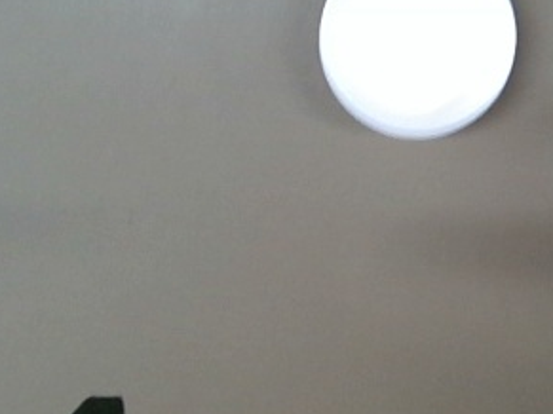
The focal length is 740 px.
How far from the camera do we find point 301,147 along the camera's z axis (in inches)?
19.97

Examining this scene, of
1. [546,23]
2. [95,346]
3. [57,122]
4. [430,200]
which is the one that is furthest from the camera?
[95,346]

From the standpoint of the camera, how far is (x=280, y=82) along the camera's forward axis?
1.642ft

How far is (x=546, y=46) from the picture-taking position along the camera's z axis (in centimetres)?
45.6

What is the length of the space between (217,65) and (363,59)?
0.339ft

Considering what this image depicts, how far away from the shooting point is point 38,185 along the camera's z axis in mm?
555

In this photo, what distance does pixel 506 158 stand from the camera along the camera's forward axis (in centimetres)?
47.8

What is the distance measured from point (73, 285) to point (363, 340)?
0.216m

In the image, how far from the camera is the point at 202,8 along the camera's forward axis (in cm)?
50.0

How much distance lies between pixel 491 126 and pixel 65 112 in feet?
0.967

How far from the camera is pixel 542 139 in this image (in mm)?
470

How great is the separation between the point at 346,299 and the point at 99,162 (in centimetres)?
19.9

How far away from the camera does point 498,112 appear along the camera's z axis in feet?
1.552

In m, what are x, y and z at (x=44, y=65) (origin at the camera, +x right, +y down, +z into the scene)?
(-0.158, -0.099, 0.533)

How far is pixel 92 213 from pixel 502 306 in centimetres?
29.8

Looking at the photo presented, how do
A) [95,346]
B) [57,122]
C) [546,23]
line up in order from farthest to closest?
[95,346] → [57,122] → [546,23]

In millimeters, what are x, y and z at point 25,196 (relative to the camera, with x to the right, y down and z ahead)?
(-177, -9, 559)

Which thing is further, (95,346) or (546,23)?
(95,346)

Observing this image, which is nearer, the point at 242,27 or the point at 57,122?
the point at 242,27

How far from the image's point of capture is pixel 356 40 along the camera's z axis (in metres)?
0.464

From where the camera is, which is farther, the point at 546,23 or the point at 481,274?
the point at 481,274

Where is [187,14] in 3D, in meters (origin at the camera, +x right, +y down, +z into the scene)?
(-0.059, -0.130, 0.503)

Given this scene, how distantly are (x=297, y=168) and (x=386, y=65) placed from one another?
96 mm
